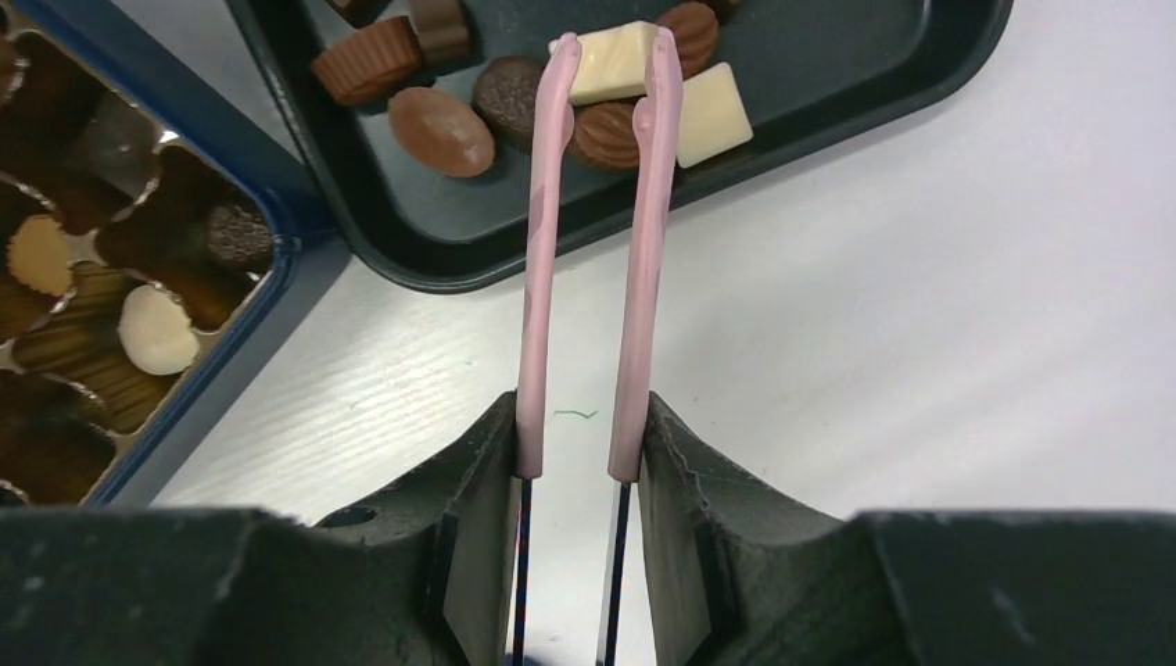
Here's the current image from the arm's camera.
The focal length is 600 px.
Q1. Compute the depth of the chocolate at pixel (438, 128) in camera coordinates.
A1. approx. 20.0 cm

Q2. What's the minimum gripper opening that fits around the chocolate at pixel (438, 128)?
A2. approx. 2.4 cm

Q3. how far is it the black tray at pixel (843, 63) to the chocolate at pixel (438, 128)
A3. approx. 14.9 cm

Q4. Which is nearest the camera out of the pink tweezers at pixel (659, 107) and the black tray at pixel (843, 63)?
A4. the pink tweezers

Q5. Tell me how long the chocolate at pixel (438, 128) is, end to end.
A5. approx. 3.8 cm

